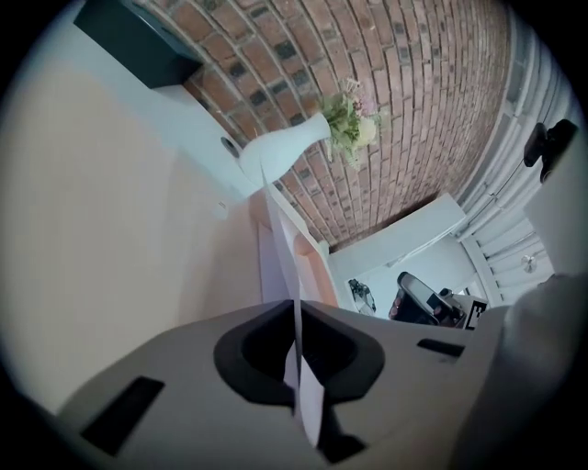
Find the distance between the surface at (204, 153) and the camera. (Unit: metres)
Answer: 0.186
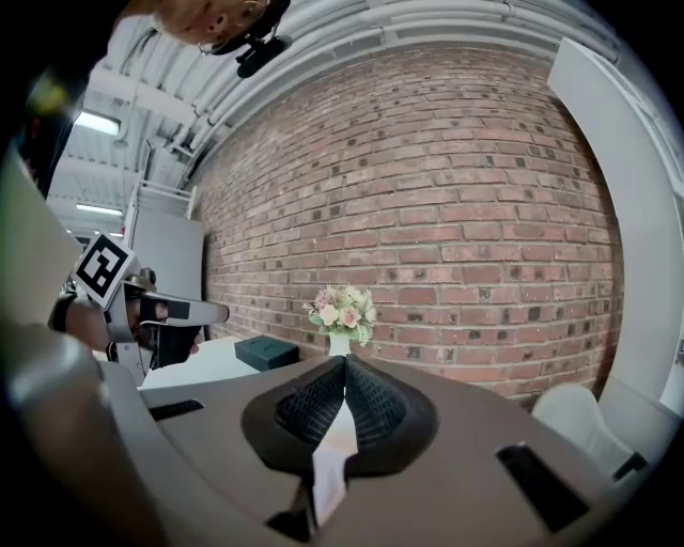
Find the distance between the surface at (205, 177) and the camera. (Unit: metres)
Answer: 1.333
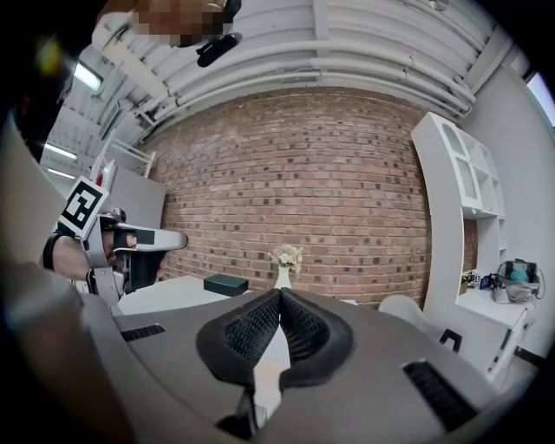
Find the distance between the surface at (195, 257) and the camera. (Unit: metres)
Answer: 0.944
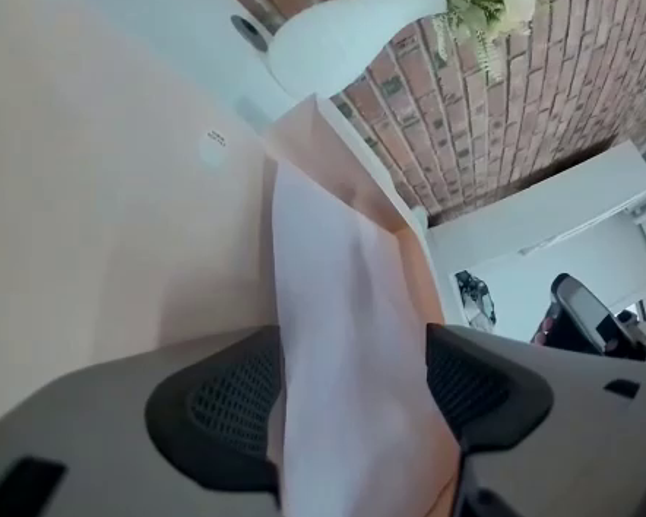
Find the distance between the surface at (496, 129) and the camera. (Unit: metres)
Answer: 0.469
